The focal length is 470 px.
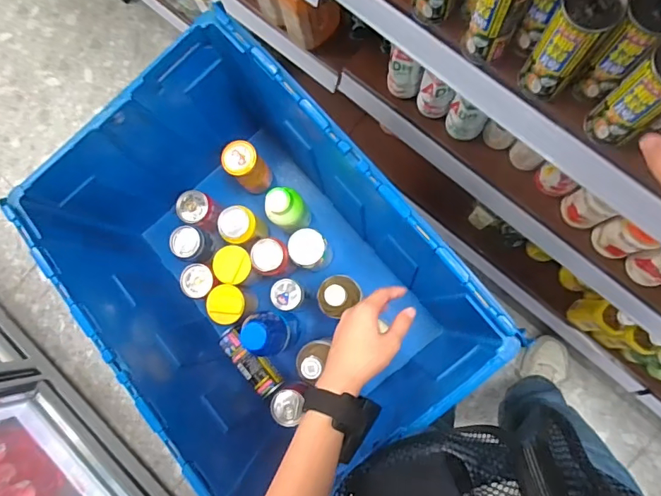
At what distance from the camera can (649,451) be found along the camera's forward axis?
115.8cm

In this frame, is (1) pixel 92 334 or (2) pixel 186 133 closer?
(1) pixel 92 334

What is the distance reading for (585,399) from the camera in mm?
1190

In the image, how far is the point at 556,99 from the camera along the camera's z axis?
552mm

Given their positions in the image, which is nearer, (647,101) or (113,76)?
(647,101)

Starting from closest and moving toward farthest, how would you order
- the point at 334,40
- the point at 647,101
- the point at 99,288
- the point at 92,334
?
1. the point at 647,101
2. the point at 92,334
3. the point at 99,288
4. the point at 334,40

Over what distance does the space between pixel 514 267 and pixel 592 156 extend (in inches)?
24.95

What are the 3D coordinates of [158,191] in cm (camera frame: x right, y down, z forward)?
(-30.6, -9.9, 81.9)

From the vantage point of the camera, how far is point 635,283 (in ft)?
2.61

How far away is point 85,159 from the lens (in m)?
0.66

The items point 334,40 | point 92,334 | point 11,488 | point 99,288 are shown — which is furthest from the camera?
point 11,488

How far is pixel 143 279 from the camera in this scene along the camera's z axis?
772 millimetres

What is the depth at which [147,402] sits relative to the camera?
579 mm

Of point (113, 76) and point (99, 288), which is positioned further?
point (113, 76)

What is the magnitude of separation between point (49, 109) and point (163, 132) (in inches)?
35.68

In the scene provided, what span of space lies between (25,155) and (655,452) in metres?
1.89

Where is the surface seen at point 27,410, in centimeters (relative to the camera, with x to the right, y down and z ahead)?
(-77.6, 41.7, 115.0)

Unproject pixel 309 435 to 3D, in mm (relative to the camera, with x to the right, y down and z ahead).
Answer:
(-20, 173, 426)

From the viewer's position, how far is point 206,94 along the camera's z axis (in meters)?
0.74

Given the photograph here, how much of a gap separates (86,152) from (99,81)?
95.7cm

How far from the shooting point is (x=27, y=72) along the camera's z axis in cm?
145.6

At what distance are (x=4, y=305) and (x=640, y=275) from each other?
5.442 ft

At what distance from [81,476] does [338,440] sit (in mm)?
1063
